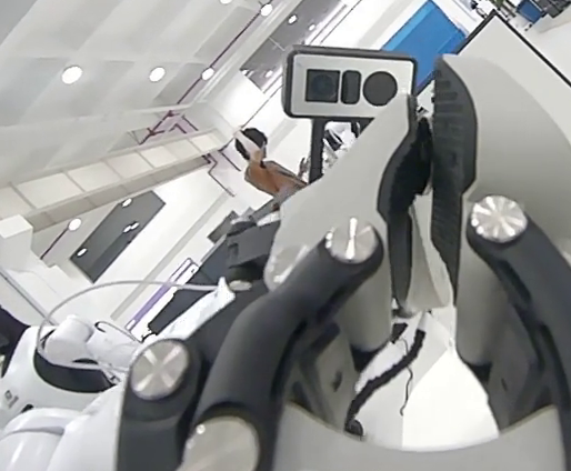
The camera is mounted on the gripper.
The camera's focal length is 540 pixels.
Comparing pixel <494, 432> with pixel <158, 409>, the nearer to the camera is pixel <158, 409>.
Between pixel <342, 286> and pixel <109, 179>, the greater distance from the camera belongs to pixel <109, 179>.
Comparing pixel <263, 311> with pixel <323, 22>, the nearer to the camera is pixel <263, 311>.
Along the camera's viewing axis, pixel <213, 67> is 607.4cm out.
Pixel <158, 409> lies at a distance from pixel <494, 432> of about 38.9cm.
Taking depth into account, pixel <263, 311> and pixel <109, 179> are 609.6cm apart.
